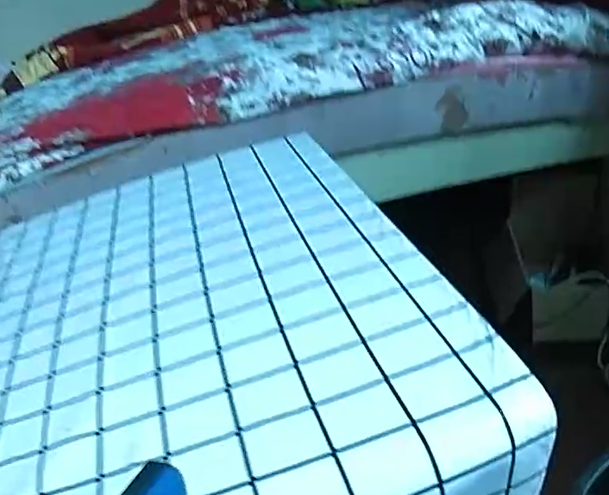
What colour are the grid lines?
Black
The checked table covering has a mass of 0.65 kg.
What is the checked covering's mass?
0.65 kg
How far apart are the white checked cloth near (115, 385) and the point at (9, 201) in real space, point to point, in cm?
48.9
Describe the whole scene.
A light surface with a checked pattern fills much of the view, with a small blue object at the bottom edge. Behind it is a raised, bed-like platform covered in red and pale patterned fabric. The space underneath is dark, with a box-like object on the right.
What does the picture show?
A table with a white, dark-lined grid surface stands beside what looks like a bed with patterned bedding.
